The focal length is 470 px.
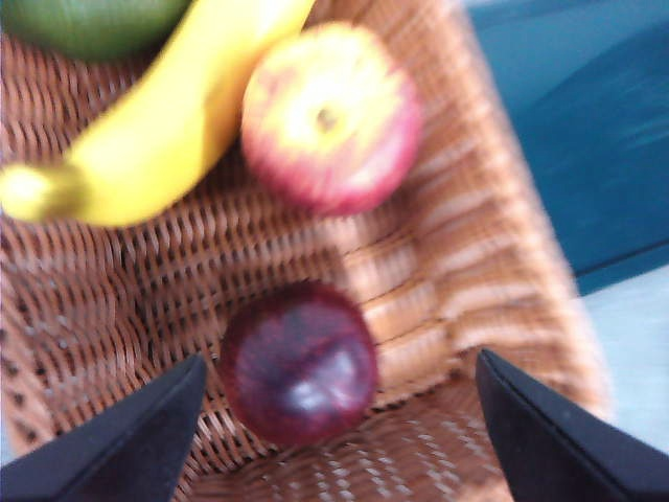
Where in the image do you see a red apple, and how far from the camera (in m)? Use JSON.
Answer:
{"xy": [329, 116], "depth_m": 0.163}

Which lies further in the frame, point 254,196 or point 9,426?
point 254,196

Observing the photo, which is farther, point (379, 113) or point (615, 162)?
point (615, 162)

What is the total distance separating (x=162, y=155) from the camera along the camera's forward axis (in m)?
0.168

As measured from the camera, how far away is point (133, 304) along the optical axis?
8.12 inches

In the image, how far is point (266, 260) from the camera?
0.723 feet

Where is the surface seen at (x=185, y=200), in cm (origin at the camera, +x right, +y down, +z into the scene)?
(-7.2, -2.4, 21.9)

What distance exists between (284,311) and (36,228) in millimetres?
96

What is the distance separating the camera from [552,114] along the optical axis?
0.252 m

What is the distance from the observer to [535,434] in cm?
9.1

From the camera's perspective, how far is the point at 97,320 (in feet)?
0.607

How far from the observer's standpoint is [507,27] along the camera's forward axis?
25.5cm

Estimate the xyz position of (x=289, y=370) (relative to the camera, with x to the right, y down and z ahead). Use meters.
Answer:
(-0.017, 0.039, 0.154)

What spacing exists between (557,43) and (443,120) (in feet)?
0.375

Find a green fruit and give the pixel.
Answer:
[93,16]

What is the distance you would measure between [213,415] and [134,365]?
0.135 ft

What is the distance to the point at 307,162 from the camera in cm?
16.2

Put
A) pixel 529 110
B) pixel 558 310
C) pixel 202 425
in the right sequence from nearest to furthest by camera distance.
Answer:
pixel 558 310, pixel 202 425, pixel 529 110

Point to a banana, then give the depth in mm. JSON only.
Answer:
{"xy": [158, 136], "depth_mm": 168}

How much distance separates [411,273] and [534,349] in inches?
2.54

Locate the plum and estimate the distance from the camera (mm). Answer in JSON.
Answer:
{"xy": [299, 361], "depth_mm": 154}
